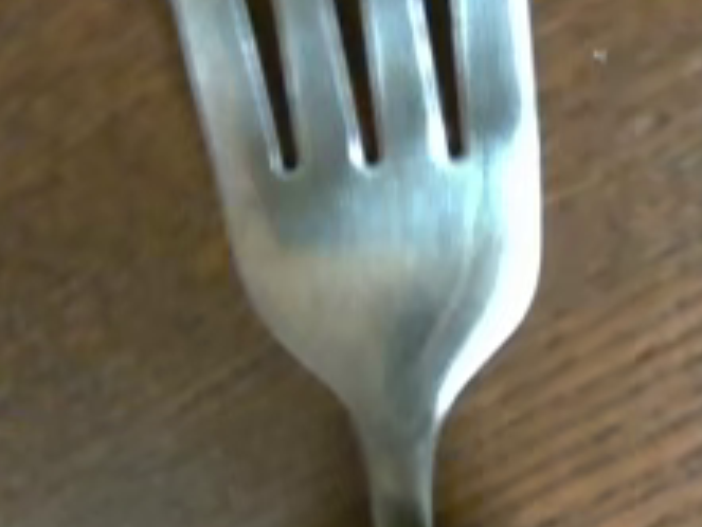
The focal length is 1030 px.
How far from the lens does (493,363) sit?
86 millimetres

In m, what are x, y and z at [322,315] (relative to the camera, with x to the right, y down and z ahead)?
(-0.002, 0.004, 0.087)

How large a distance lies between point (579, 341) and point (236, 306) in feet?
0.096

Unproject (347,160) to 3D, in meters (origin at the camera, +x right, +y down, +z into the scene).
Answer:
(0.000, -0.008, 0.083)

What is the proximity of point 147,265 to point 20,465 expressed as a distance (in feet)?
0.077

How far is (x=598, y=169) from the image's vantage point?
0.081 metres

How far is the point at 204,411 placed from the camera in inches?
3.61

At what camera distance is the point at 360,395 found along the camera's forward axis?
0.088 meters

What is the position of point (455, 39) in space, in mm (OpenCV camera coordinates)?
(8, -17, 80)

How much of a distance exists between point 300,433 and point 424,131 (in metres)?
0.029

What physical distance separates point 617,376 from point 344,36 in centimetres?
3.5

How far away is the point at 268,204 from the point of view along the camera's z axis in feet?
0.280

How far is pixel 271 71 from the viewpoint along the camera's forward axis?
0.084 m

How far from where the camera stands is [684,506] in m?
0.086

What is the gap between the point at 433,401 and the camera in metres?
0.087

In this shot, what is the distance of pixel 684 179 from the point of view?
80mm

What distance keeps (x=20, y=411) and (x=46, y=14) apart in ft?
0.114

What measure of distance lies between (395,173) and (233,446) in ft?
0.094
